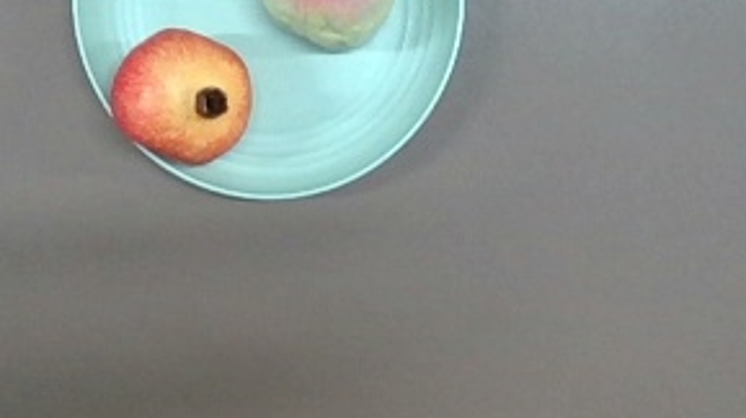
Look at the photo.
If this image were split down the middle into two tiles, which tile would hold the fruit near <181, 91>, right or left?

left

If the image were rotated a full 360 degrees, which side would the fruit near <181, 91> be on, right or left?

left

